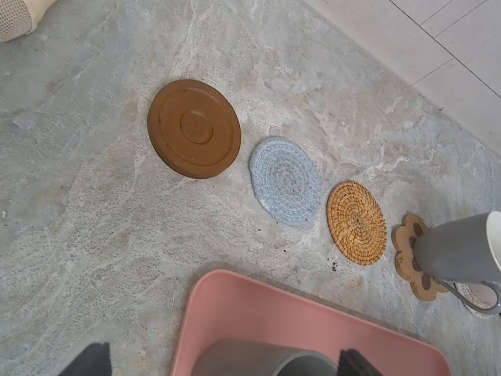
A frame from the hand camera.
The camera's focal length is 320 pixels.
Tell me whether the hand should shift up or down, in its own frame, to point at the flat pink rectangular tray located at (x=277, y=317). down
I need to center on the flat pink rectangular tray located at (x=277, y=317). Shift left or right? right
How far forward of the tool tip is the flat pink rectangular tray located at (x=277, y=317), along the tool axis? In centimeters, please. 17.2
